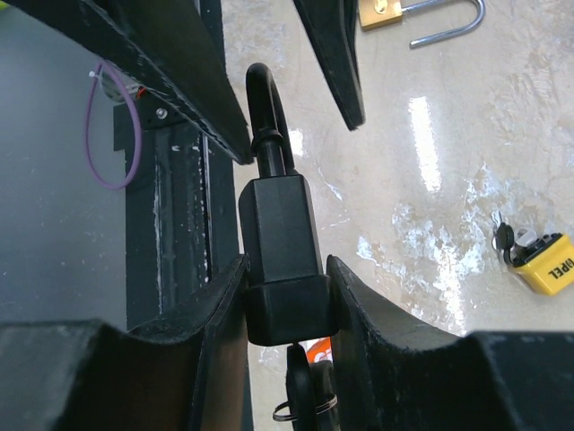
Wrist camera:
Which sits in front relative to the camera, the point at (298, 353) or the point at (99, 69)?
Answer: the point at (298, 353)
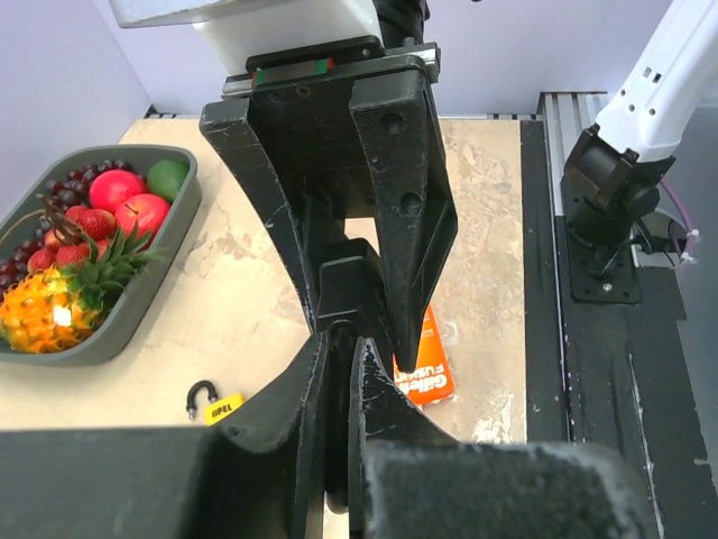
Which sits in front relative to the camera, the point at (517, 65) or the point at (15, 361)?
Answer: the point at (15, 361)
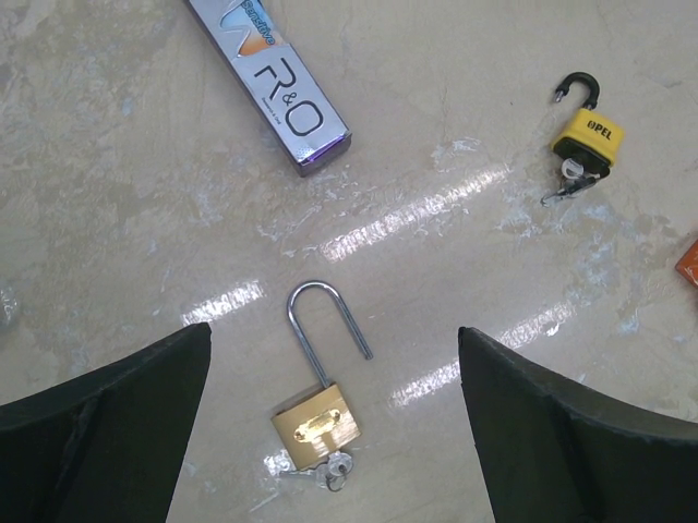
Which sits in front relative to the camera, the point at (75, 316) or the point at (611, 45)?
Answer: the point at (75, 316)
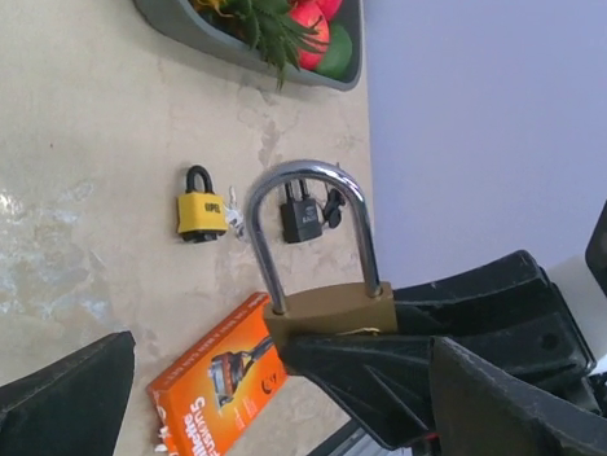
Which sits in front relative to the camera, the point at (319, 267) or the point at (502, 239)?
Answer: the point at (319, 267)
